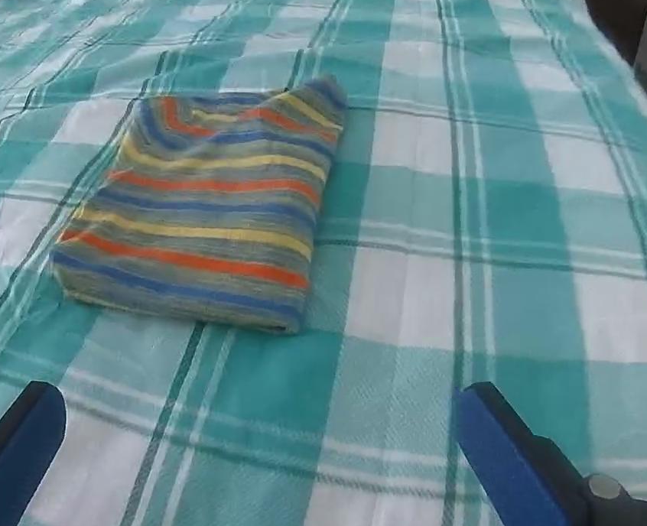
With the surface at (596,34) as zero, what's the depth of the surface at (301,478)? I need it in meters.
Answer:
-0.399
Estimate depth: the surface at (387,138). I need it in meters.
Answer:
0.413
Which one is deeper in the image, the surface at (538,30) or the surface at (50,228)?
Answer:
surface at (538,30)
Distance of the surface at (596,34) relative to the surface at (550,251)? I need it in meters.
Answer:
0.567
